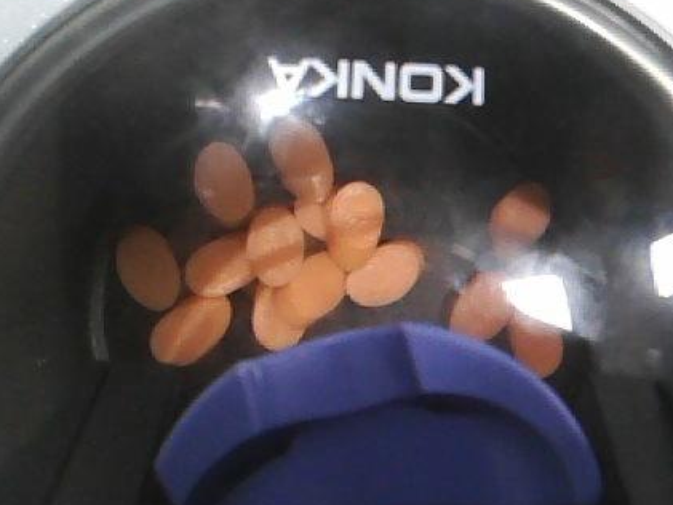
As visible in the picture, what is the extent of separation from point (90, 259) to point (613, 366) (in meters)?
0.152

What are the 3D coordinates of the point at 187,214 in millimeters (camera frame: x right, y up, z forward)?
(-44, 11, 236)

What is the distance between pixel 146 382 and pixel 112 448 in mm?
13

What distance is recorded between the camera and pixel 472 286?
243mm

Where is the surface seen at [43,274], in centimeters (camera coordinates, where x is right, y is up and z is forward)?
(-7.5, -0.6, 20.7)

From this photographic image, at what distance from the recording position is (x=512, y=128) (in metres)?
0.228

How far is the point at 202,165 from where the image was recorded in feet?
0.764

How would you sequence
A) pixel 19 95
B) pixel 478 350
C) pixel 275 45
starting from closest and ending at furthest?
pixel 478 350, pixel 19 95, pixel 275 45

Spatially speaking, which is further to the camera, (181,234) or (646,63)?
(181,234)

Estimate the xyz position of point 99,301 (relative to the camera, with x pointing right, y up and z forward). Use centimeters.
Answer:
(-6.8, -1.4, 23.2)

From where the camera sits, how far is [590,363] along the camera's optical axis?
0.226 m

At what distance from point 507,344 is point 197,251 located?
9.7 cm

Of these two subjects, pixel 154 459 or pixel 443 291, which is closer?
pixel 154 459

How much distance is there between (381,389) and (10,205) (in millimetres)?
129

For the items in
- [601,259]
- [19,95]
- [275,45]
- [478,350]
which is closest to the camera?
[478,350]

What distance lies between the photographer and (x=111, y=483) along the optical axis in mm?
87

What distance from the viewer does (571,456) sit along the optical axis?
9.3cm

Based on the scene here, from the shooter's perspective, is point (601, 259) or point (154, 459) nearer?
point (154, 459)

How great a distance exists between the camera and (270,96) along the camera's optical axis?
0.223 m

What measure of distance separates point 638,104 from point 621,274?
0.172ft

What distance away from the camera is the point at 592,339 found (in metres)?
0.229

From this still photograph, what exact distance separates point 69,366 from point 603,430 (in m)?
0.157

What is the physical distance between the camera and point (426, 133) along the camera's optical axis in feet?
0.754
